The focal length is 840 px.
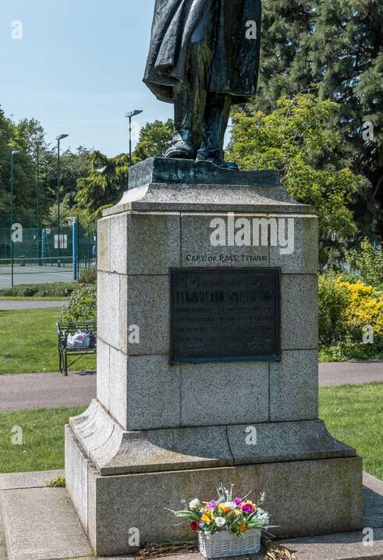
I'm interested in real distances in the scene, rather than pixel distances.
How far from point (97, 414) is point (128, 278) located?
1.35 m

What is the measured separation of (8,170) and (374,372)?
52750mm

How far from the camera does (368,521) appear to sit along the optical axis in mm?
5729

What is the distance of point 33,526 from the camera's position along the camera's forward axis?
5845 millimetres

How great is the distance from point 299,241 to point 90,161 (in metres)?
53.7

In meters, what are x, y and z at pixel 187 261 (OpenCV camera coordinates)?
(-0.02, -0.12, 5.45)

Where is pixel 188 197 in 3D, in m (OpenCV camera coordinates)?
(-0.02, -0.55, 5.62)

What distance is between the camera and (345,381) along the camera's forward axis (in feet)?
44.1

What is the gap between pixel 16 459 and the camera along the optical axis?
29.3ft

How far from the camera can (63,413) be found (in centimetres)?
1111

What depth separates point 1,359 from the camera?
52.4 ft

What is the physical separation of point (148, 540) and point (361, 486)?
1441 millimetres

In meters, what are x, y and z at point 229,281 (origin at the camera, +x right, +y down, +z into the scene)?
(0.25, 0.01, 5.52)

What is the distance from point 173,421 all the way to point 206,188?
1.58 meters

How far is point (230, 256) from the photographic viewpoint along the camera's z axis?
5.52 m

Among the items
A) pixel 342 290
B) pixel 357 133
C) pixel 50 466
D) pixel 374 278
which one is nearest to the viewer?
pixel 50 466

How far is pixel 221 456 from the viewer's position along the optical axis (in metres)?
5.40

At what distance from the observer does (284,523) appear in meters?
5.47

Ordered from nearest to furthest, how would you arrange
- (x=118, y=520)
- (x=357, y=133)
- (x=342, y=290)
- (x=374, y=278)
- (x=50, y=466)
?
(x=118, y=520) → (x=50, y=466) → (x=342, y=290) → (x=374, y=278) → (x=357, y=133)

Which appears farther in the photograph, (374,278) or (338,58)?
(338,58)

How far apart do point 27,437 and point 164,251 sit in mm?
5217

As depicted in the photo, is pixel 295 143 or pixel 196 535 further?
pixel 295 143

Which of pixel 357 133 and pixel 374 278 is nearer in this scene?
pixel 374 278
